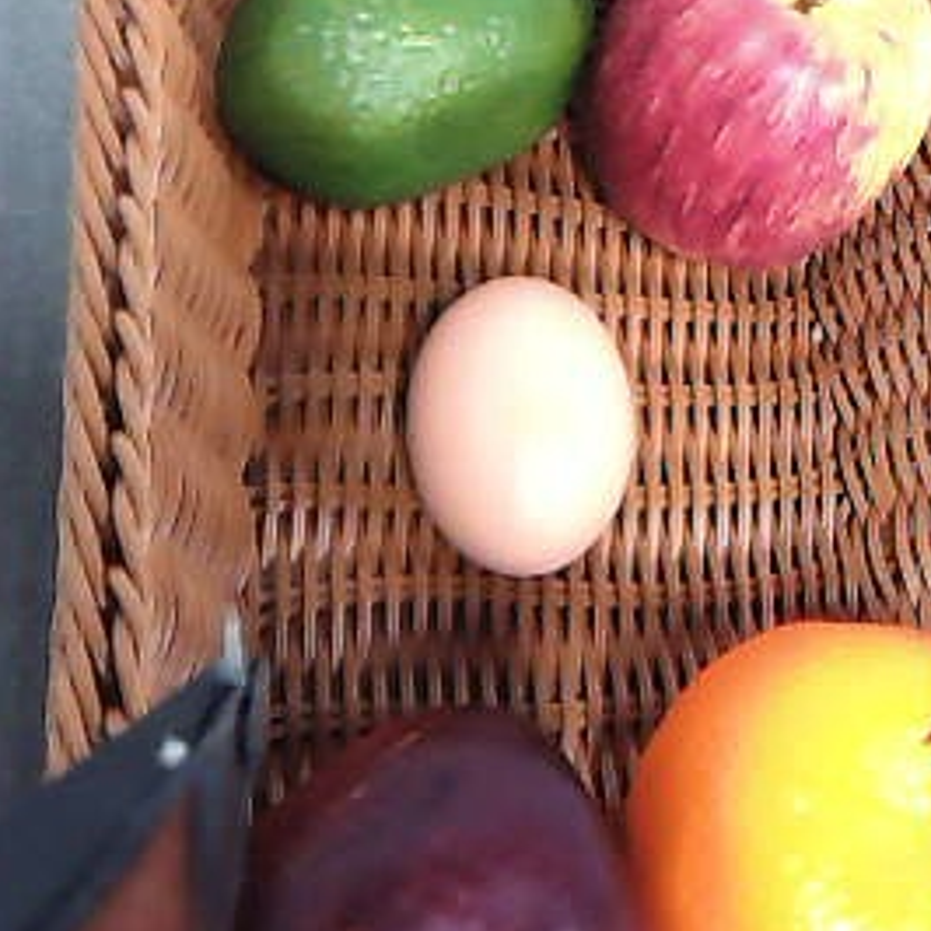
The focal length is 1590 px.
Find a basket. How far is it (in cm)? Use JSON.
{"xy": [876, 425], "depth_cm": 34.9}
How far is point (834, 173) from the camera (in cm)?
31.8
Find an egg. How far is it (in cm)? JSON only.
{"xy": [519, 393], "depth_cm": 29.5}
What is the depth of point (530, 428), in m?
0.293
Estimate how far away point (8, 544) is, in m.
0.299
